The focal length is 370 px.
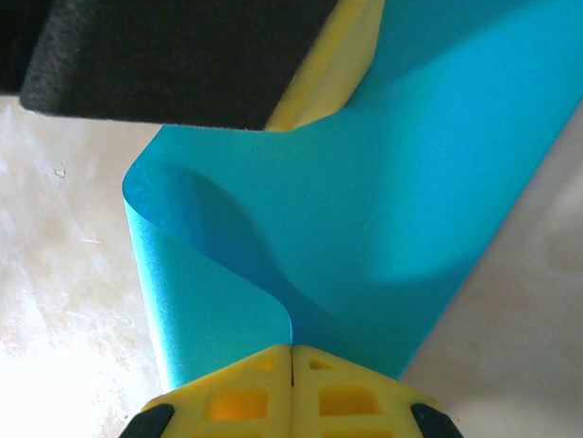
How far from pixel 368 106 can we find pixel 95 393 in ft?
0.442

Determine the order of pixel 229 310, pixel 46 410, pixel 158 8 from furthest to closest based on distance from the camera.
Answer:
pixel 46 410
pixel 229 310
pixel 158 8

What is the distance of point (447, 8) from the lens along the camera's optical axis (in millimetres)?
86

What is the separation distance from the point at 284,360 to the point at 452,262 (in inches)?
1.73

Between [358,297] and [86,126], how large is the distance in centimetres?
11.8

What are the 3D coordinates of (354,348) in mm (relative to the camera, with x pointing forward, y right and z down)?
(91, 15, 32)

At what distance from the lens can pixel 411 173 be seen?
8.8 cm

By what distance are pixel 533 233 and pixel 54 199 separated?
160 mm

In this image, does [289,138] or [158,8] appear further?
[289,138]

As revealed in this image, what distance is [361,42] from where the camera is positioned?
68mm

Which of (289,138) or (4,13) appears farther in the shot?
(289,138)

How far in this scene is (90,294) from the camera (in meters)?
0.135

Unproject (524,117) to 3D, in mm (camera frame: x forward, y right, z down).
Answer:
(81, 51, -22)

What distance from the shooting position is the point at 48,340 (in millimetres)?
144

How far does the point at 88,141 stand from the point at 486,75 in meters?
0.131

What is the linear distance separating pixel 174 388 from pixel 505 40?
0.124 meters

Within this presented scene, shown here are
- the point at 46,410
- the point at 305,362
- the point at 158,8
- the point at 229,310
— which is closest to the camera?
the point at 158,8

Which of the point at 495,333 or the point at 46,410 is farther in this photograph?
the point at 46,410

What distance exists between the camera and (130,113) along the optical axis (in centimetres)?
5.3

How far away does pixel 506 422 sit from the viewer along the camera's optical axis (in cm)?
8.2

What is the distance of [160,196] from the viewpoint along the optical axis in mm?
109

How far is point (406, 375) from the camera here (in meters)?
0.091

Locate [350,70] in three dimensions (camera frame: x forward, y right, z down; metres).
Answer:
(0.074, 0.012, -0.029)
